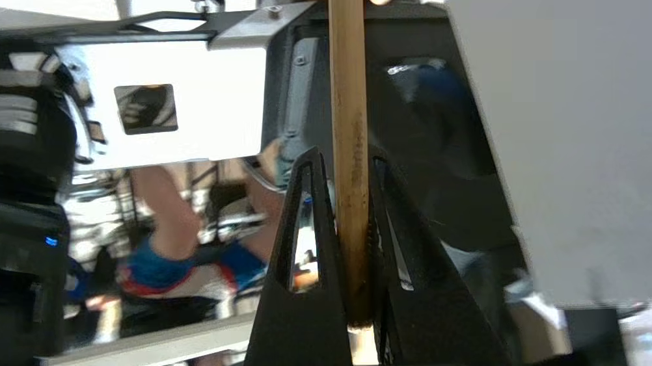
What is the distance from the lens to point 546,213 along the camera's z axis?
0.17 meters

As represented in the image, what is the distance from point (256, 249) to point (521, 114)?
5.107 feet

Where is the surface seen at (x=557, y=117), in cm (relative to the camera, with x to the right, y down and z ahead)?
(9.0, -2.5, 16.7)

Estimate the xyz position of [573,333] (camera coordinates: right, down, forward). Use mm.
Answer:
(164, 100, 288)

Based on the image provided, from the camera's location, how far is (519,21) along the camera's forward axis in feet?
0.58

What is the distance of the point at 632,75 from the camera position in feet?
0.48

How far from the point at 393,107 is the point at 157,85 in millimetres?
206

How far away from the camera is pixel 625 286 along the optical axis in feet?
0.48

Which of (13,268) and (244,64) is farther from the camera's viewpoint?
(244,64)

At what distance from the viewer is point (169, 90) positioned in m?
0.37

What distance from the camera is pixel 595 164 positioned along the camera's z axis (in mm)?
157

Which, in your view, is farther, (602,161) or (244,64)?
(244,64)

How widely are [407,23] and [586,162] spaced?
0.29m

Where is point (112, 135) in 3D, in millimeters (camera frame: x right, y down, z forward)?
(-205, -45, 389)

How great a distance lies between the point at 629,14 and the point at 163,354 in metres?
0.89

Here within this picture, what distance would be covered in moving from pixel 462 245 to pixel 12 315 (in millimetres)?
286

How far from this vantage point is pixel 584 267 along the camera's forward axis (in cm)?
15.9

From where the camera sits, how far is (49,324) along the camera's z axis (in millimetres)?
270

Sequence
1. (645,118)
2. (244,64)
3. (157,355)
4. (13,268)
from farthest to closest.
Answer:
(157,355), (244,64), (13,268), (645,118)

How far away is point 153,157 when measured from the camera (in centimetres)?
42.2

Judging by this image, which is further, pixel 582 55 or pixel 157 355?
pixel 157 355

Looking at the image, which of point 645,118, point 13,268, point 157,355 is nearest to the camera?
point 645,118

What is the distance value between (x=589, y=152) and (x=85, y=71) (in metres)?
0.35
